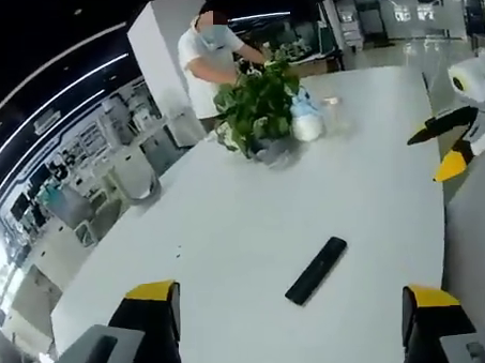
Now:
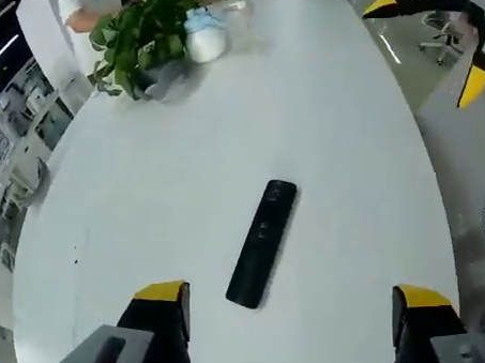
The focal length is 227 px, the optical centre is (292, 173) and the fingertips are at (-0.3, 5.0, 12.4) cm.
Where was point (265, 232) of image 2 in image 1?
[321, 267]
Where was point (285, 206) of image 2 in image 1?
[336, 253]
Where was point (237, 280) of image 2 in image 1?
[295, 287]
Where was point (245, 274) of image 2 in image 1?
[302, 285]
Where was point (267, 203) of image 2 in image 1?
[326, 250]
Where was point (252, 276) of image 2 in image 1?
[306, 287]
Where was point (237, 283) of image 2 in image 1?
[294, 289]
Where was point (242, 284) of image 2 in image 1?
[298, 290]
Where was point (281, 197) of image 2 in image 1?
[335, 248]
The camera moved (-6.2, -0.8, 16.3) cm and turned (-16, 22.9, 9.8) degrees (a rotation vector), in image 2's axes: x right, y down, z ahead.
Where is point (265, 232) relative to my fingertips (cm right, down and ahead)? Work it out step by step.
In image 1: (321, 267)
Lens distortion: too large to triangulate
Estimated depth ≈ 23.9 cm
Right of the camera ≈ -3.0 cm
Down from the camera ≈ 6.4 cm
Offset = (right, down, depth) − fingertips = (-3.0, 6.4, 23.9) − (-0.3, 5.0, 12.4) = (-2.7, 1.4, 11.5) cm
Is that point where the fingertips would close? no
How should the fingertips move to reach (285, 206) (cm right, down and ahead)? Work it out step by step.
In image 1: (336, 253)
Lens distortion: too large to triangulate
Estimated depth ≈ 25.7 cm
Right of the camera = (x − centre x) × depth / focal length = (285 − 292) × 25.7 / 227 = -0.8 cm
Down from the camera = (y − centre y) × depth / focal length = (206 − 173) × 25.7 / 227 = 3.7 cm
Offset = (right, down, depth) − fingertips = (-0.8, 3.7, 25.7) − (-0.3, 5.0, 12.4) = (-0.5, -1.3, 13.3) cm
Is that point where the fingertips would close? no
